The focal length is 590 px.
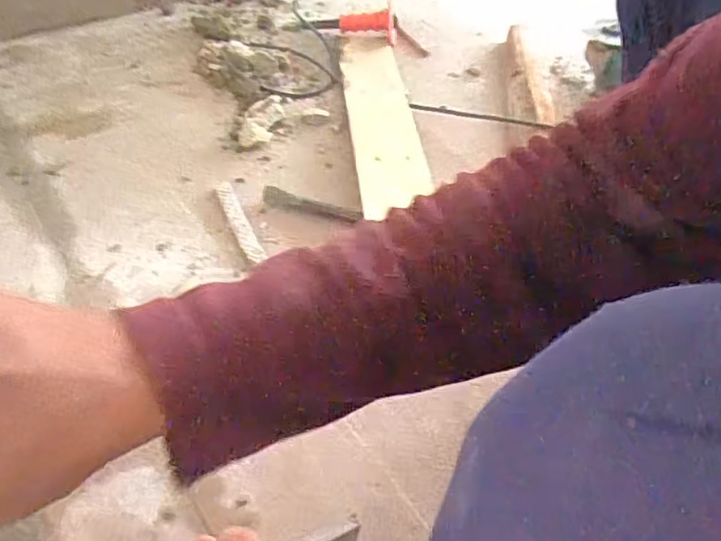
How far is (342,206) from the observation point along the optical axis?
2.269 feet

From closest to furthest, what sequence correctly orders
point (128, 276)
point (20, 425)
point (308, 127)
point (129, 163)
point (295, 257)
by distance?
point (20, 425) → point (295, 257) → point (128, 276) → point (129, 163) → point (308, 127)

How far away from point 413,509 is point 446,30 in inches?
31.63

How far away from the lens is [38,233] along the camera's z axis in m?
0.632

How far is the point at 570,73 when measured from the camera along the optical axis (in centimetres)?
96.3

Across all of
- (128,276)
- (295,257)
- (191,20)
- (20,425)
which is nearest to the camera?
(20,425)

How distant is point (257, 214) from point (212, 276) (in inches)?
3.93

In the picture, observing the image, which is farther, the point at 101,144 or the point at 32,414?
the point at 101,144

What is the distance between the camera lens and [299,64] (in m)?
0.886

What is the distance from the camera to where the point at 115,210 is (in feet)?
2.188

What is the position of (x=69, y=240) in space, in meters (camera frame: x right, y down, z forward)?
(-0.317, -0.032, 0.631)

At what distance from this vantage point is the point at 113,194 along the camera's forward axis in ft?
2.240

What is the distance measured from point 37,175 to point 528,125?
63.7 centimetres

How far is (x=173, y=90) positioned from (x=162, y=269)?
1.077 ft

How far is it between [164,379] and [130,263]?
1.338ft

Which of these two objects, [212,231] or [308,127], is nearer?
[212,231]

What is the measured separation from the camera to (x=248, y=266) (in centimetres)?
64.1

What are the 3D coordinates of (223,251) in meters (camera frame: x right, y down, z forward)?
(-0.152, -0.021, 0.648)

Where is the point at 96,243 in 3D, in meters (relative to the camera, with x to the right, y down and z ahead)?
(-0.288, -0.030, 0.632)

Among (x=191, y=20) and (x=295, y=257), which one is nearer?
(x=295, y=257)

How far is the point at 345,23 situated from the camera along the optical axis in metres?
0.954

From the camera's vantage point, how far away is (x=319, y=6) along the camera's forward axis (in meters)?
1.008

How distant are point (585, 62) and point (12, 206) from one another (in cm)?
85.9
